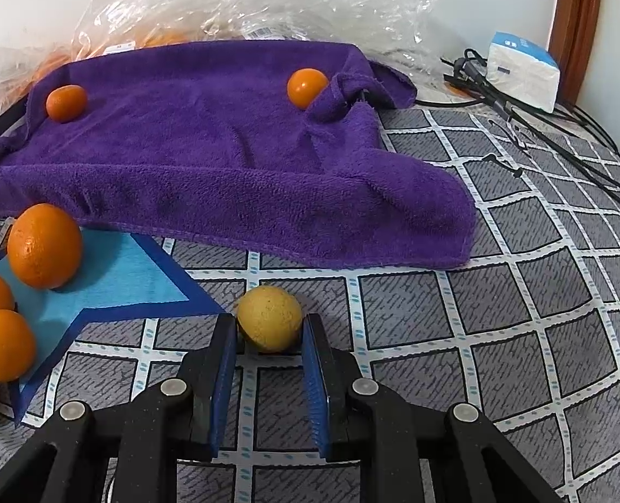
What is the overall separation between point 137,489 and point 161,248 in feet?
0.409

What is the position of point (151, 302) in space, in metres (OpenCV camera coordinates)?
(-0.068, 0.023, 0.132)

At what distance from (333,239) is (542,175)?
0.599 feet

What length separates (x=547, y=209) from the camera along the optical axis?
16.0 cm

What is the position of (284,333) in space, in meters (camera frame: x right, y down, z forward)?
(-0.008, 0.027, 0.109)

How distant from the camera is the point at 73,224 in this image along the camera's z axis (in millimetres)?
130

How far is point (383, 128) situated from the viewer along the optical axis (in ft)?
0.735

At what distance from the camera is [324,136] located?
0.190 m

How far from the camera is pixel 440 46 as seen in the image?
39.4 centimetres

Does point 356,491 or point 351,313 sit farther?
point 351,313

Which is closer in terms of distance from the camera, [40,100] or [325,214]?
[325,214]

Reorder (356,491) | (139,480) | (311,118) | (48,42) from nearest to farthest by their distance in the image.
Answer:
(139,480)
(356,491)
(311,118)
(48,42)

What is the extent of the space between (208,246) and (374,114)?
4.37 inches

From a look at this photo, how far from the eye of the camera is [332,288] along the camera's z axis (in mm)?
141

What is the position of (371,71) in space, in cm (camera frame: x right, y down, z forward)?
(5.2, -13.9, 23.0)

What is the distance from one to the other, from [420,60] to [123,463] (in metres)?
0.397

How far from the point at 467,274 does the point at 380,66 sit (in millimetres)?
204

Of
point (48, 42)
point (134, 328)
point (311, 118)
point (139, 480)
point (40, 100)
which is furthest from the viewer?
point (48, 42)

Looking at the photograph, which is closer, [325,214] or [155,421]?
[155,421]

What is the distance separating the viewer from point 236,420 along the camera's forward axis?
103 millimetres

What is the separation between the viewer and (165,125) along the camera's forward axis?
21.4cm

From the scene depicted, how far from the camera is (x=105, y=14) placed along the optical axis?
0.279 m

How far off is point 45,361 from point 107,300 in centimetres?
4.3
